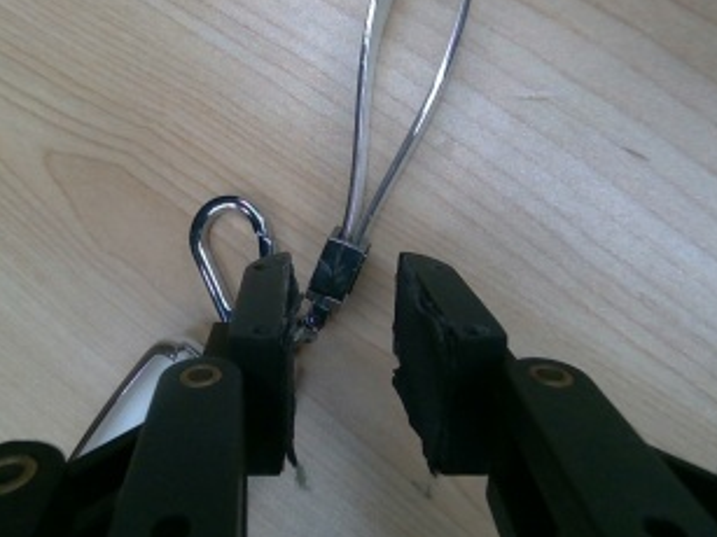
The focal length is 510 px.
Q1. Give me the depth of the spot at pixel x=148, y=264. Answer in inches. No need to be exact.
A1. 5

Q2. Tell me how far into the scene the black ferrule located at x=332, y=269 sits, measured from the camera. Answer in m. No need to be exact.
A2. 0.12

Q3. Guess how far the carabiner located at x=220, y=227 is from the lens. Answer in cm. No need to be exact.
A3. 13

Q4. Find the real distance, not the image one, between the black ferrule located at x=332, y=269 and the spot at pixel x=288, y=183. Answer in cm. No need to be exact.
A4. 3

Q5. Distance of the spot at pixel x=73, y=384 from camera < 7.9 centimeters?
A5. No.

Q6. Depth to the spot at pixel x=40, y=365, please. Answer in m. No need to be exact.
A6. 0.14

